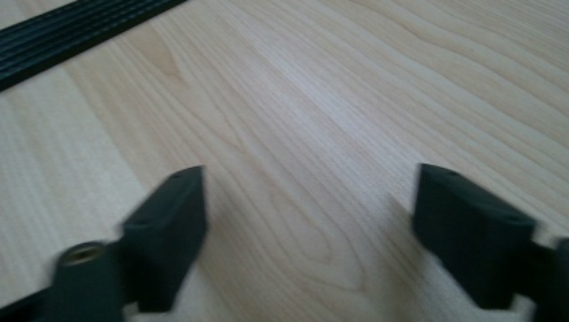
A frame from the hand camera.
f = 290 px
the grain located at (309, 227) depth (from camera)	10cm
distance from camera to the point at (129, 98)	13cm
the point at (477, 99)-the point at (140, 236) closer to camera	The point at (140, 236)
